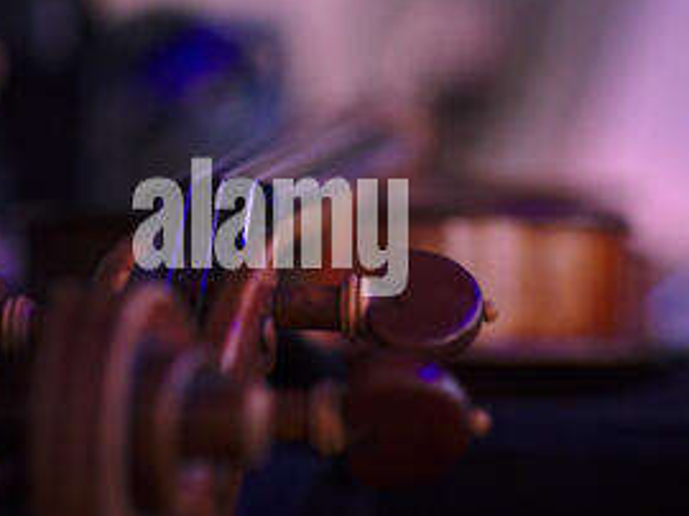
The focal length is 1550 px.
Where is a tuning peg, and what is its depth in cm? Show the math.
Location: (394, 318)
Opposite edges: (274, 307), (493, 310)
Size in the image = √((493 - 274)² + (310 - 307)²) = 219 px
Real size ≈ 4.5 cm
Distance from the camera = focal length · real size / size in the image = 1550 · 4.5 / 219 = 31.8 cm
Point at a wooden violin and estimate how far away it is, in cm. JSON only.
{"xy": [162, 409], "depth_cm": 26.5}
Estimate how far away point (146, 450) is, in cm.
26.5
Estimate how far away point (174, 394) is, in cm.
26.8
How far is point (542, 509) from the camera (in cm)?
43.5
